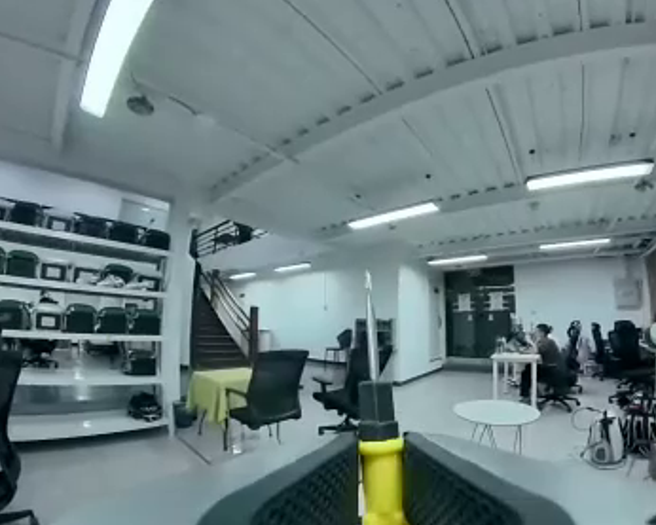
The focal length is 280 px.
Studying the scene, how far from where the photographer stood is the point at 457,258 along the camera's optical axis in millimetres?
5451

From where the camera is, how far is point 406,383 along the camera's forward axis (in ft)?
16.872

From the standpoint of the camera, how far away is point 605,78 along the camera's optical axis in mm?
1358

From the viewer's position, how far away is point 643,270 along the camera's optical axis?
383.2cm

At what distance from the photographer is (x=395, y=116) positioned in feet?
6.860

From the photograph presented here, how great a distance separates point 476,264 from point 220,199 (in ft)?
16.506

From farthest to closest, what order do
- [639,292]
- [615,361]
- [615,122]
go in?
[639,292]
[615,361]
[615,122]

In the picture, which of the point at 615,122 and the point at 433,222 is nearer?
the point at 615,122

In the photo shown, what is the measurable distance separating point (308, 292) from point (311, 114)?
13.664 feet

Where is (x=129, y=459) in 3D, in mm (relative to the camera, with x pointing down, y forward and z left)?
(1619, 1952, 1783)

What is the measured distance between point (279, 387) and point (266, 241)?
14.010ft

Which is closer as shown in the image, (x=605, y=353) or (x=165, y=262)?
(x=165, y=262)

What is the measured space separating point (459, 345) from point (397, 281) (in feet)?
6.898

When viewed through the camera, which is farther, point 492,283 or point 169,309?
point 492,283

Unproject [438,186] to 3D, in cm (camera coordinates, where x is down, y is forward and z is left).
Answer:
(-100.7, 348.7, -140.0)

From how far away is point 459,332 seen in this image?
5.648 m

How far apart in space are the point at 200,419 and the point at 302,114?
3.453 meters

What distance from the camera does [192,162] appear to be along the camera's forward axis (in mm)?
3198

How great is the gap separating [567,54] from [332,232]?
168.11 inches

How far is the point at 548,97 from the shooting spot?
68.53 inches

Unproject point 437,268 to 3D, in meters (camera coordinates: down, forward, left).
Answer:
(0.104, 6.171, -2.451)

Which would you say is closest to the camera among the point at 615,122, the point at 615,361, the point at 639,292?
the point at 615,122

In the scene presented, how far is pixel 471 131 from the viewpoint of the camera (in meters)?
2.381
